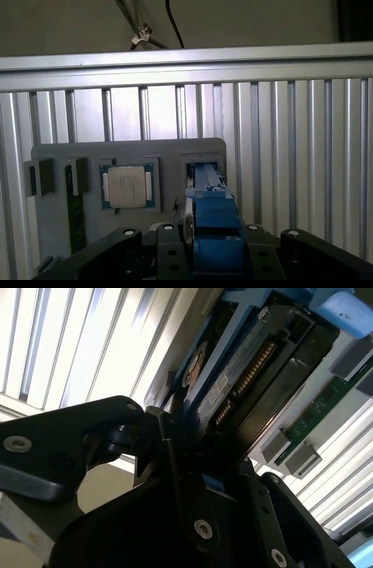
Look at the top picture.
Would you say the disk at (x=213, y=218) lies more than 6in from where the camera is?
No
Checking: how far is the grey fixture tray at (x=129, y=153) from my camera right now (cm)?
23.8
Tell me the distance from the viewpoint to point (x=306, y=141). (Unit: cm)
25.0
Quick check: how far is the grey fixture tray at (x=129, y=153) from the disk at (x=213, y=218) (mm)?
147
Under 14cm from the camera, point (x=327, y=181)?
No
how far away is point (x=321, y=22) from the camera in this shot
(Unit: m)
0.998
